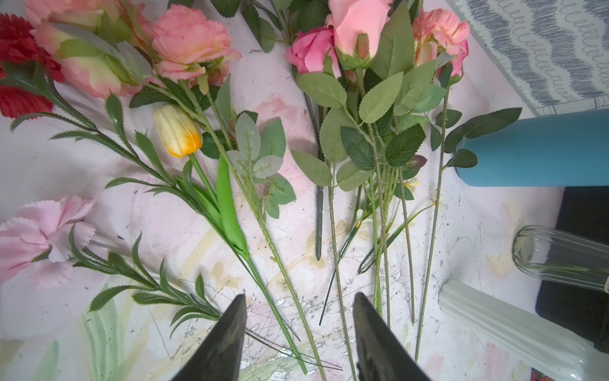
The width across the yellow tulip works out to 1.2 inches.
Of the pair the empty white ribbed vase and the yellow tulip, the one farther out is the empty white ribbed vase.
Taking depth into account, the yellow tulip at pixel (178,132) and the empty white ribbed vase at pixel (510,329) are 17.9 inches apart.
